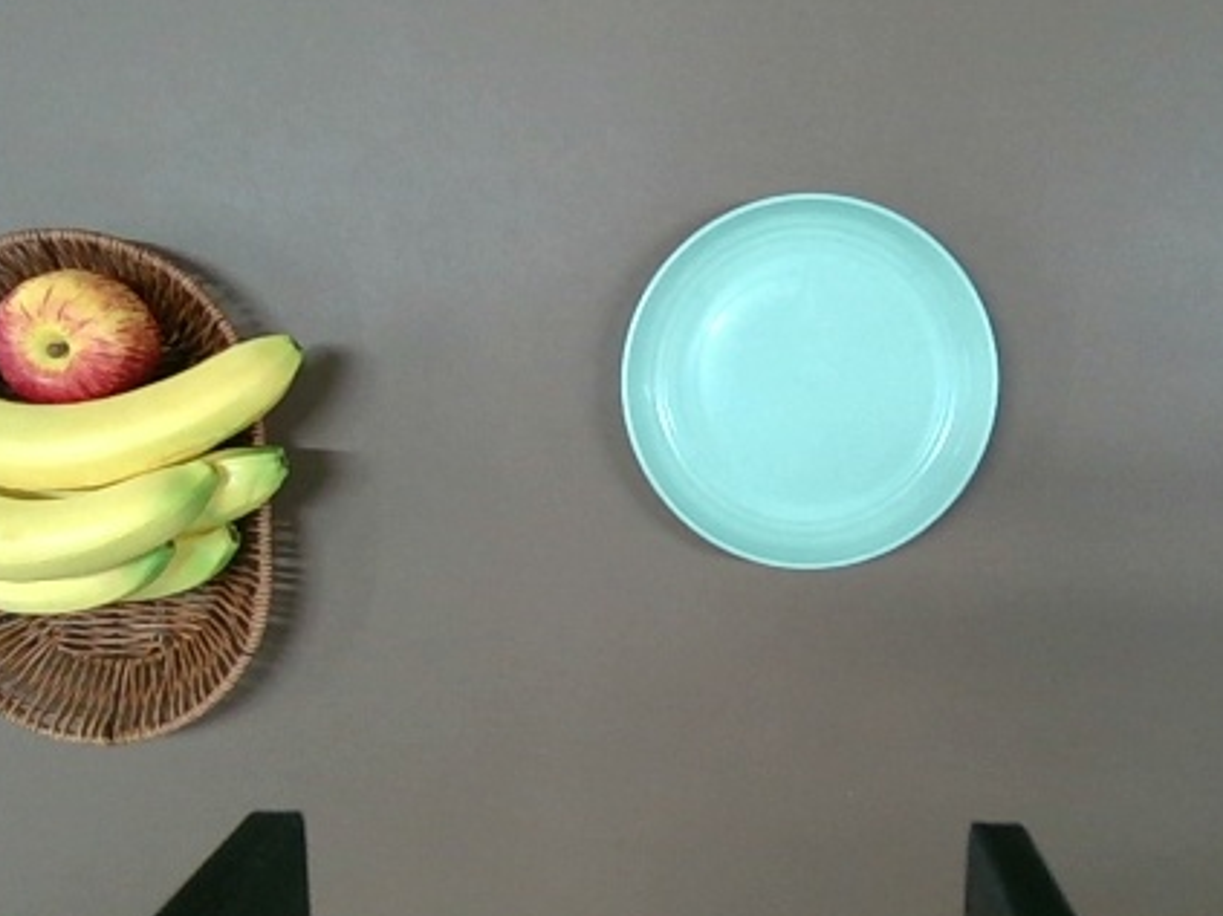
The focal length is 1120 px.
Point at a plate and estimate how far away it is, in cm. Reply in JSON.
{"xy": [810, 377], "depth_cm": 61.4}
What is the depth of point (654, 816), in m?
0.652
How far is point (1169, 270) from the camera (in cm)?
60.9
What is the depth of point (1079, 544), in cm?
62.8
